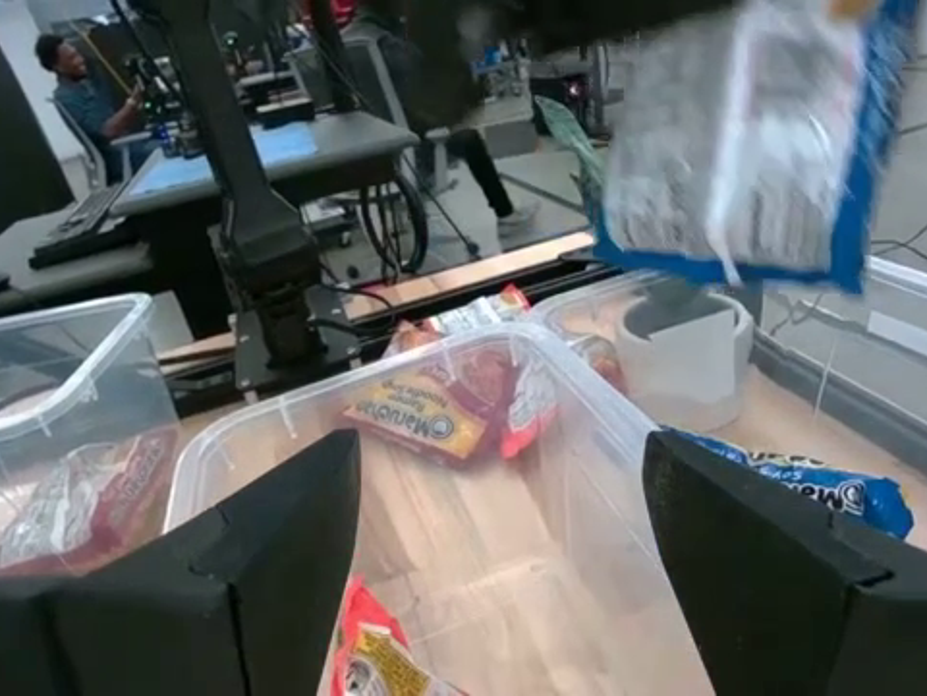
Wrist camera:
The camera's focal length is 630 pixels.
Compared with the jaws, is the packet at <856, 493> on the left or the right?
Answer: Right.
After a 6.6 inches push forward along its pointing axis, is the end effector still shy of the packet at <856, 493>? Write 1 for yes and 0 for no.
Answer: 0
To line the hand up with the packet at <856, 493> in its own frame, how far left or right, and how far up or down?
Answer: Right by 6.1 inches / down by 3.5 inches.
